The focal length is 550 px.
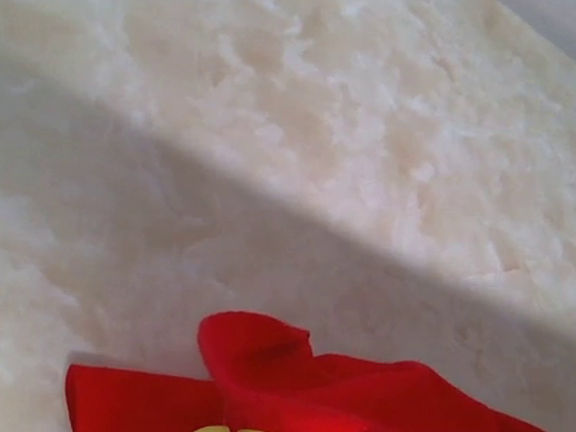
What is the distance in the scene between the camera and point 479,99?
495 millimetres

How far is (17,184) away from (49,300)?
0.204ft

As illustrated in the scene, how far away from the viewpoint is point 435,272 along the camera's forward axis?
1.352ft

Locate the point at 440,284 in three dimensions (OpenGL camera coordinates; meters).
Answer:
(0.110, -0.051, -0.411)

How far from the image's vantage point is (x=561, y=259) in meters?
0.496

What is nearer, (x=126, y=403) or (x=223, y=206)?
(x=126, y=403)

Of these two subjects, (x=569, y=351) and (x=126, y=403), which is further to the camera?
(x=569, y=351)

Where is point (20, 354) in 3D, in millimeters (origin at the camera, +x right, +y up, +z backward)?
(-130, -67, -249)

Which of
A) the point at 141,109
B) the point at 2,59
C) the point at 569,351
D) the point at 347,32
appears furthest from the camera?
the point at 569,351

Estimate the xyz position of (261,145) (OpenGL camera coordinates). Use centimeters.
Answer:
(-1.8, 4.5, -36.0)

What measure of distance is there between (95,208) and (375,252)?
0.193 meters

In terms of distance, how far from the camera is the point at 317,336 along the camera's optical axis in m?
0.343

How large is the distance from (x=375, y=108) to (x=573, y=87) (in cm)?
27.1

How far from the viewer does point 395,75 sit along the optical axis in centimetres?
44.6

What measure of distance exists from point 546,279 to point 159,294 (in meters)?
0.339

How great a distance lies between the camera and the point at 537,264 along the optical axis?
47.8 centimetres

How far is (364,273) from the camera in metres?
0.377

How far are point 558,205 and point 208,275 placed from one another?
352 millimetres

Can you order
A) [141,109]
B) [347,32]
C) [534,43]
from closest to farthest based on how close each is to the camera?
[141,109]
[347,32]
[534,43]

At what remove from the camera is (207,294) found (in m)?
0.311

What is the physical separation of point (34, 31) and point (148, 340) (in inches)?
7.20

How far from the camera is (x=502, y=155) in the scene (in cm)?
49.2
